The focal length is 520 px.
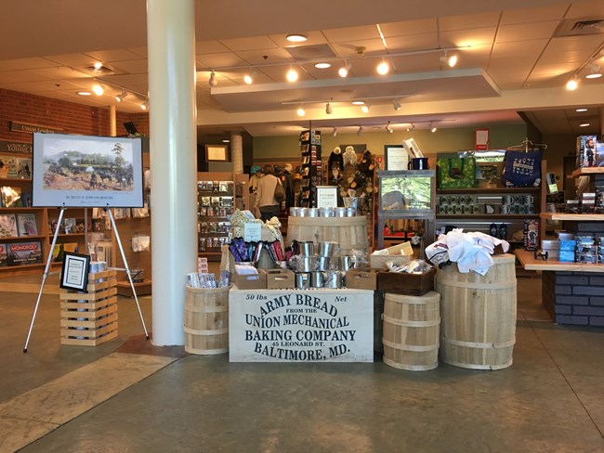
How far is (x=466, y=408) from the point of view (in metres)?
3.00

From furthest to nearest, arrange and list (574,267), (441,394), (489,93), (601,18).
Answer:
(489,93)
(601,18)
(574,267)
(441,394)

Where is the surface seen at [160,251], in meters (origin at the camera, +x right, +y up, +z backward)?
(-1.16, -0.20, -4.26)

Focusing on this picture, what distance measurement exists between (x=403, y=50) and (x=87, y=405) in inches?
231

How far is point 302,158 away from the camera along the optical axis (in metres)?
10.7

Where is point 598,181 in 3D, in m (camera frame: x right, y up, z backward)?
(2.98, 0.45, -5.25)

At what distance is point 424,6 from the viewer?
4887mm

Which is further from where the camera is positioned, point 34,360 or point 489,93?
point 489,93

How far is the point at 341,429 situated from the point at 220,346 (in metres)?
1.56

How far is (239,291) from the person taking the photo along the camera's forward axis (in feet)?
12.6

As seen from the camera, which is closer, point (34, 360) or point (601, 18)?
point (34, 360)

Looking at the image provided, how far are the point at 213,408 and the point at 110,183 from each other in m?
2.40

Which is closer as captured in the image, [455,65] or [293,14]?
[293,14]

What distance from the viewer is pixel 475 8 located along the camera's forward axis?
16.2 ft

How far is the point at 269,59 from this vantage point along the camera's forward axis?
7473 millimetres

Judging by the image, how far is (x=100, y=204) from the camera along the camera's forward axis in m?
4.54

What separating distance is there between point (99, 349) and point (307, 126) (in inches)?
332

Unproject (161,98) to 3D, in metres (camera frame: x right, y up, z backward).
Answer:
(-1.13, 1.03, -4.21)

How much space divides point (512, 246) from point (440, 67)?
322 cm

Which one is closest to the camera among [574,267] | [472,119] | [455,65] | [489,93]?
[574,267]

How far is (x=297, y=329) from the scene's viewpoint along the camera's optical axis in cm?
380

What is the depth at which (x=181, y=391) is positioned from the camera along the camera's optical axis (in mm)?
3291

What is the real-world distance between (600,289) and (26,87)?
9182 millimetres
